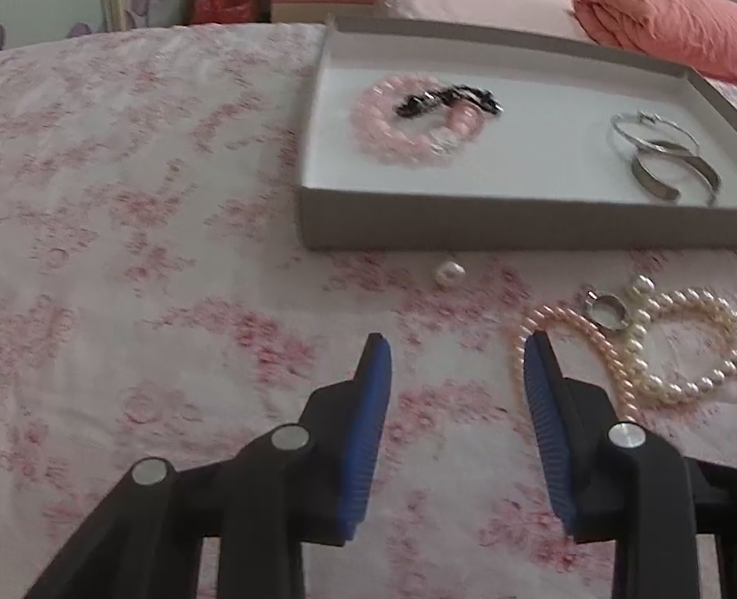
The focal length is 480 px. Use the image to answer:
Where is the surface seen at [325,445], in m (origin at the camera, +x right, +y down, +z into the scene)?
(-0.008, 0.027, 0.085)

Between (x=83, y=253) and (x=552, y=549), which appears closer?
(x=552, y=549)

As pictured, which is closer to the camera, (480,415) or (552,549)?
(552,549)

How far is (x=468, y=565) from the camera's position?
0.441ft

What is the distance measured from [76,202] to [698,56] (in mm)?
1315

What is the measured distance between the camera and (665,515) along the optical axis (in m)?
0.056

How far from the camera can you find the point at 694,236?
0.691 ft

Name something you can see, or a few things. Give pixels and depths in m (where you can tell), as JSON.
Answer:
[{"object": "grey tray", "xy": [539, 225], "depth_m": 0.200}, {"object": "white pearl bracelet", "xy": [695, 346]}, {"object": "pink pearl bracelet", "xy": [554, 319]}, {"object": "metal ring", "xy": [605, 306]}, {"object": "loose pearl", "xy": [447, 271], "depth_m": 0.201}, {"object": "pink bead bracelet", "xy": [406, 119]}]

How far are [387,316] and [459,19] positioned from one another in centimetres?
125.2

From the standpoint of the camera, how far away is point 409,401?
171 millimetres

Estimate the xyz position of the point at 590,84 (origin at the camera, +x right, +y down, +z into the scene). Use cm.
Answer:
(17.6, -17.2, 32.8)

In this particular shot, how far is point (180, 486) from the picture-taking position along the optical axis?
0.252ft

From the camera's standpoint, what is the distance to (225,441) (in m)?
0.159

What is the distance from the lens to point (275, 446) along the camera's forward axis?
81mm

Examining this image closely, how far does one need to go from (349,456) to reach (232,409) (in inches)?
3.80

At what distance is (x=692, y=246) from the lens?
0.218 metres

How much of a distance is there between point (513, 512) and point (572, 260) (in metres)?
0.125

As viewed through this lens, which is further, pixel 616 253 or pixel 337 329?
pixel 616 253
